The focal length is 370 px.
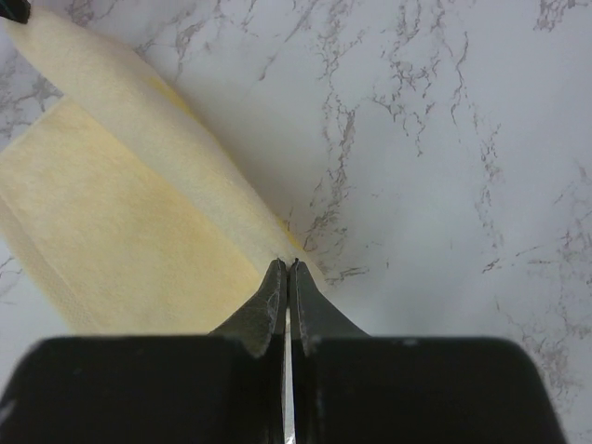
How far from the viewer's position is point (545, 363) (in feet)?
0.708

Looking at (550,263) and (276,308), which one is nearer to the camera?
(276,308)

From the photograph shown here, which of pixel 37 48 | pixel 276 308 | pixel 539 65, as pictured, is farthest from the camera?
pixel 539 65

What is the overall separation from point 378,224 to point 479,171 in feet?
0.248

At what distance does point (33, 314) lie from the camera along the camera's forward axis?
0.260 meters

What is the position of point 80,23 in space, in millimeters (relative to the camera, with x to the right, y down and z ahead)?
(-178, -164, 297)

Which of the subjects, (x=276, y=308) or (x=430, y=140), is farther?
(x=430, y=140)

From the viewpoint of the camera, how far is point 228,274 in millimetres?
248

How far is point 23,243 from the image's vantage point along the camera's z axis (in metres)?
0.270

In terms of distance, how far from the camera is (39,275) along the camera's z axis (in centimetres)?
26.4

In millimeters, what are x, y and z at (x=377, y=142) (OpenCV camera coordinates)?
(56, -54, 251)

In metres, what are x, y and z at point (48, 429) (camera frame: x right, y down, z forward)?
(-0.020, 0.017, 0.030)

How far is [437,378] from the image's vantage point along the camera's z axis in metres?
0.032

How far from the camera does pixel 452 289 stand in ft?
0.751

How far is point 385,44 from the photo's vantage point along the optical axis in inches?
10.32

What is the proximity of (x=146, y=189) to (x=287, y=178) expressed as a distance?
10.4 centimetres

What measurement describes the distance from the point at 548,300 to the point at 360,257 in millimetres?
117

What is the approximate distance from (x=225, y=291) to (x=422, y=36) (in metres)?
0.228

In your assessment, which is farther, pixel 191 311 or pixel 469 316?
pixel 191 311

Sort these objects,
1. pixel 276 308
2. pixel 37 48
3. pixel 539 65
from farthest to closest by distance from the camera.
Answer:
pixel 539 65, pixel 37 48, pixel 276 308

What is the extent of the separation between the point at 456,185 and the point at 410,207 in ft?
0.109

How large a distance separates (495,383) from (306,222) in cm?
21.6

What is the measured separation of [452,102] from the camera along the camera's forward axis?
249 mm
